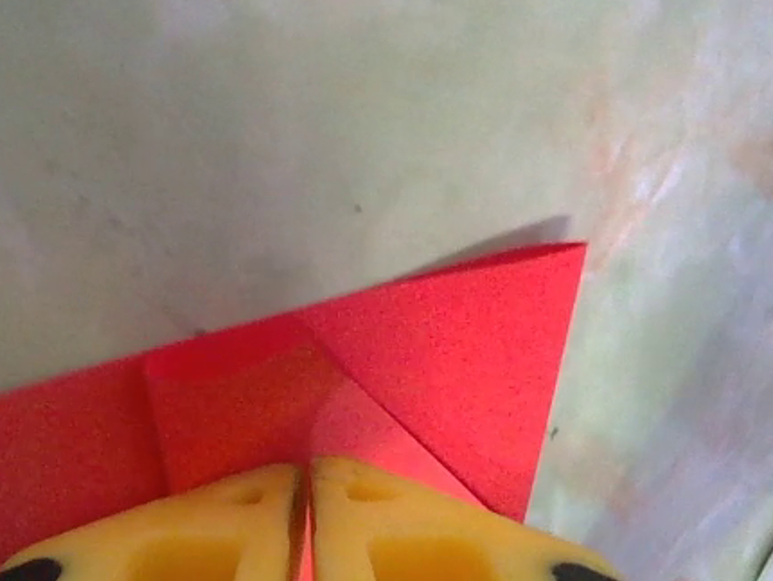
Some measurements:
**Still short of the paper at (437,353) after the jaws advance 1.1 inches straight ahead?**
no

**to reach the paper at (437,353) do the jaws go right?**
yes

